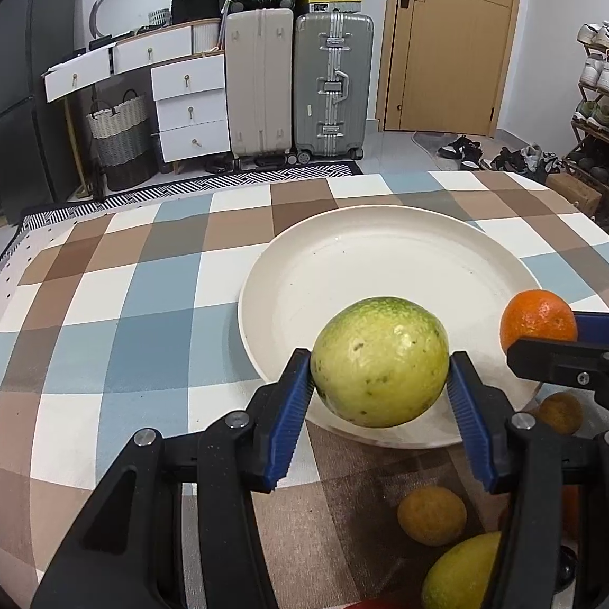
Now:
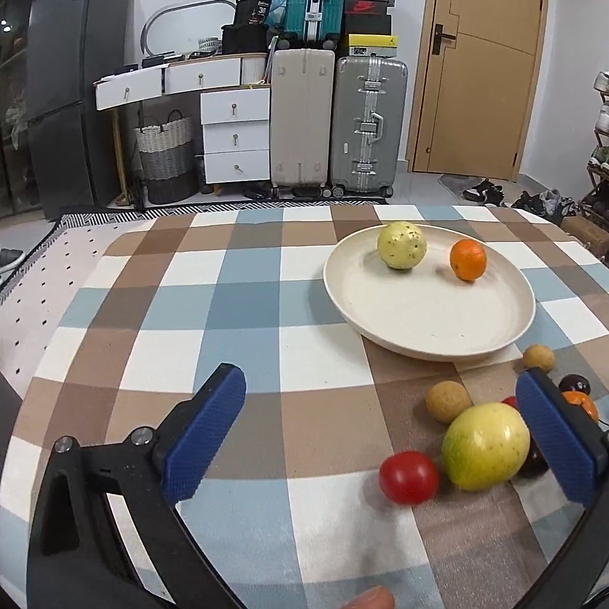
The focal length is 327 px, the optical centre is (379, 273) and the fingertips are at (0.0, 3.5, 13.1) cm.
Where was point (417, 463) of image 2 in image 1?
out of view
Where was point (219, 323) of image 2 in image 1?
[120, 381]
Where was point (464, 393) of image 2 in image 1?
[456, 505]
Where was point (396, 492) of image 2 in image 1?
out of view
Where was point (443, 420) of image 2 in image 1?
[424, 545]
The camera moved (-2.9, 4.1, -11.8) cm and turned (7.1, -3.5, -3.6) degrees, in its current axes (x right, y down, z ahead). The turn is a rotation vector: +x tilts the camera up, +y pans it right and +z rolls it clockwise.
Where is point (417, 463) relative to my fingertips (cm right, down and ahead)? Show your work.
Same point in image 1: out of view, so can't triangulate
Depth by eye: about 17.9 cm
Right of the camera: about 2.4 cm
Down from the camera: about 12.0 cm
Offset = (right, down, depth) - fingertips = (2.4, 12.0, 17.9) - (0.0, 3.5, 13.1) = (2.4, 8.5, 4.8) cm
Between the fingers? no
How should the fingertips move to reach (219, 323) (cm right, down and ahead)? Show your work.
Same point in image 1: (120, 381)
Lens distortion: too large to triangulate
Depth by eye: about 29.2 cm
Right of the camera: about -15.8 cm
Down from the camera: about 4.9 cm
Offset = (right, down, depth) - fingertips = (-15.8, 4.9, 29.2) - (0.0, 3.5, 13.1) = (-15.8, 1.4, 16.1) cm
Between the fingers? no
